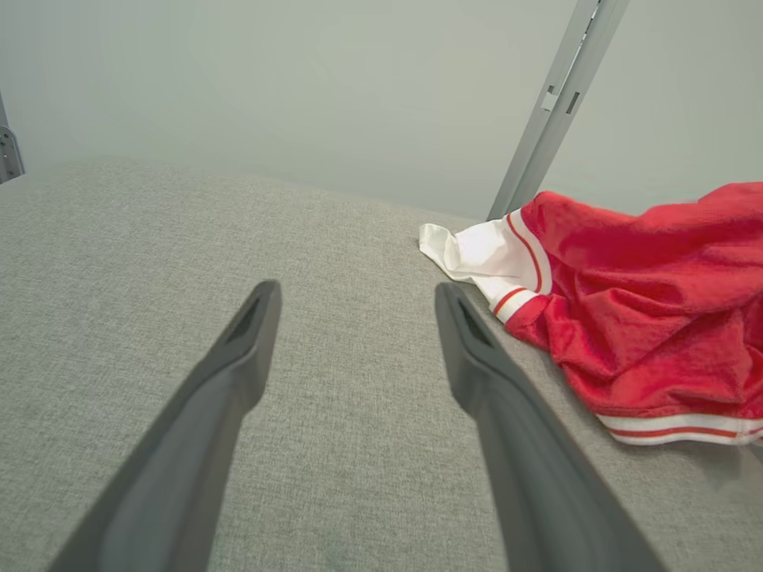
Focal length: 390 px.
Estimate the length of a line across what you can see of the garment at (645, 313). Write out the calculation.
True size ≈ 13.4 cm
Edge pixels: (636, 217), (659, 443)
Size in pixels = √((659 - 636)² + (443 - 217)²) = 227 px
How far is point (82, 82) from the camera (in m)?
0.685
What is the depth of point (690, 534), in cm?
18.4
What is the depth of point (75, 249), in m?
0.279
